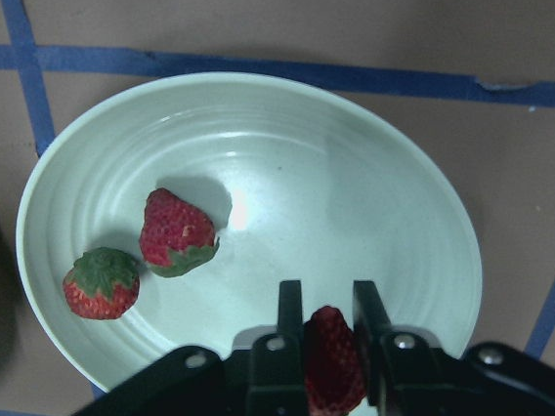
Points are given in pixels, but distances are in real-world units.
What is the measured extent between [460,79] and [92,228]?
0.544 feet

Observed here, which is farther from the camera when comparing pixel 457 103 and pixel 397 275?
pixel 397 275

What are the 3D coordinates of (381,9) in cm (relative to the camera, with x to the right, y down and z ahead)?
(3.7, -7.0, 15.8)

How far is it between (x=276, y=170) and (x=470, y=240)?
80 mm

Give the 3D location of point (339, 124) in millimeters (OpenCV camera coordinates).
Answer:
(22, -30, 161)

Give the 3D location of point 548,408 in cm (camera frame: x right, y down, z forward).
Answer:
(5.2, 3.9, 8.7)

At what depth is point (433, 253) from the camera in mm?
189

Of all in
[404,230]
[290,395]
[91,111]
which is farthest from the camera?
[404,230]

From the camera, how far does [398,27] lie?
0.160m

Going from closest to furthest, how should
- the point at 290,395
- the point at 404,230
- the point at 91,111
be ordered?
the point at 290,395
the point at 91,111
the point at 404,230

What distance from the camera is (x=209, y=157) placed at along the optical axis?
0.187 meters

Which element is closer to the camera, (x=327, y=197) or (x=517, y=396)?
(x=517, y=396)

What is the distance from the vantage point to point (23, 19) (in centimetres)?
17.5

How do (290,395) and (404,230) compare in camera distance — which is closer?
(290,395)

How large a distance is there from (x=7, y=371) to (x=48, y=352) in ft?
0.121

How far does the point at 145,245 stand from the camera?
18.6 cm

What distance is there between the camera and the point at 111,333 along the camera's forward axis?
235 mm

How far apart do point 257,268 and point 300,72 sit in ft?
0.303

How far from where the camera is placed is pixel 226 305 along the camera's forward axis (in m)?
0.228

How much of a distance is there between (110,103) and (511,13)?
0.467 ft

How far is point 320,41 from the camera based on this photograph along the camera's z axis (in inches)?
6.51

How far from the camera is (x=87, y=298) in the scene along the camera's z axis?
0.654 feet

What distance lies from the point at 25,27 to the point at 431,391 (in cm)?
18.6
